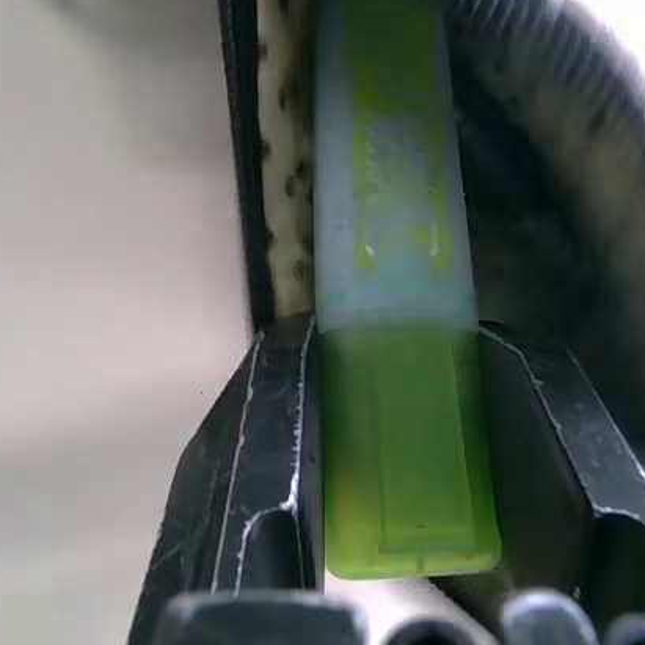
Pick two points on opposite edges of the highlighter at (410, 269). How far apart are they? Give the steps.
Real size ≈ 2.3 cm
Opposite edges: (314, 274), (471, 267)
Size in pixels = √((471 - 314)² + (274 - 267)²) = 157 px
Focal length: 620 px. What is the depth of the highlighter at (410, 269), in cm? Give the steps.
Distance = focal length × real size / size in pixels = 620 × 2.3 / 157 = 9.1 cm
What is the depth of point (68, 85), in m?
0.12
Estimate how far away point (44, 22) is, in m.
0.12
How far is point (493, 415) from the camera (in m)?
0.08
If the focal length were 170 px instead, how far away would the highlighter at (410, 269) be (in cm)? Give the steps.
Distance = focal length × real size / size in pixels = 170 × 2.3 / 157 = 2.5 cm
